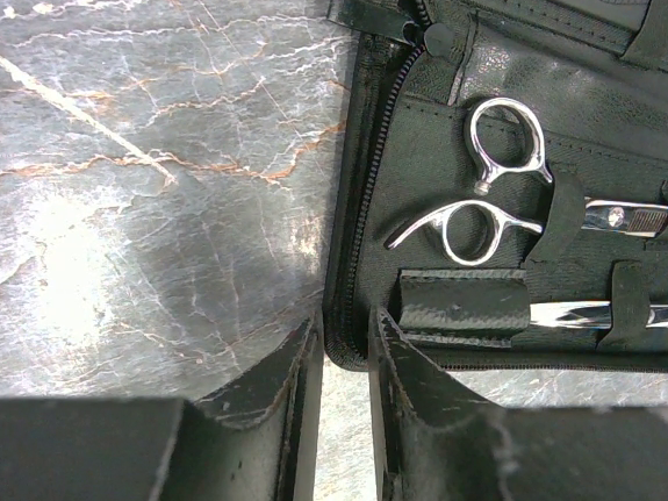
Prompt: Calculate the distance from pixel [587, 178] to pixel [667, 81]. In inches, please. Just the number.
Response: 2

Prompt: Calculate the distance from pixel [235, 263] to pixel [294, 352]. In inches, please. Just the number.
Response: 2

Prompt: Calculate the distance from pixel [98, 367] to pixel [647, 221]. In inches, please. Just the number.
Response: 8

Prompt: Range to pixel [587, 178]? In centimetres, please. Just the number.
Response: 17

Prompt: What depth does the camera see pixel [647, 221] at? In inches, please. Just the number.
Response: 7

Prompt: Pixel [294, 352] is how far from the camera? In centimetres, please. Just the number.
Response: 11

